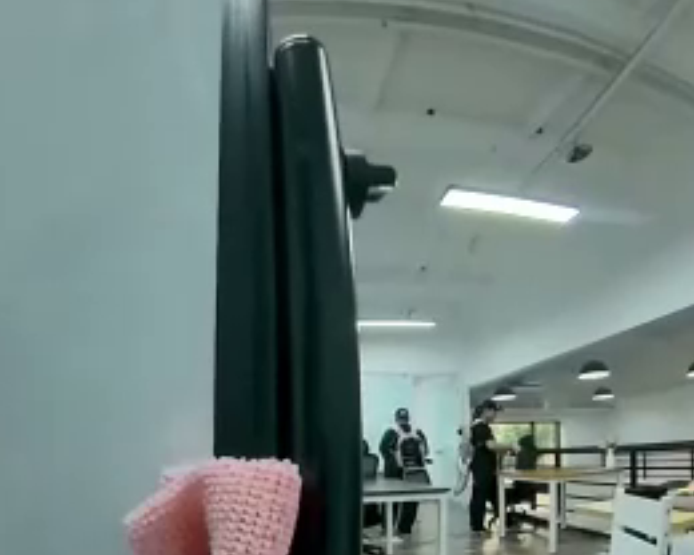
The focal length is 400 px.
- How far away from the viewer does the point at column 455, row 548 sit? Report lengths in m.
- Somewhere near 3.503 m.
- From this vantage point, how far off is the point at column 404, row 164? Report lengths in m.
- That's 4.046 m.
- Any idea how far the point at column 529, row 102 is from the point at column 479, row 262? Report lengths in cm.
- approx 245.2 cm
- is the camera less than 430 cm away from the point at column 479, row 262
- no
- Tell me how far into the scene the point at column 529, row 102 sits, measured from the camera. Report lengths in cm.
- Estimated at 336.6 cm.
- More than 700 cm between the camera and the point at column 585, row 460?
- no
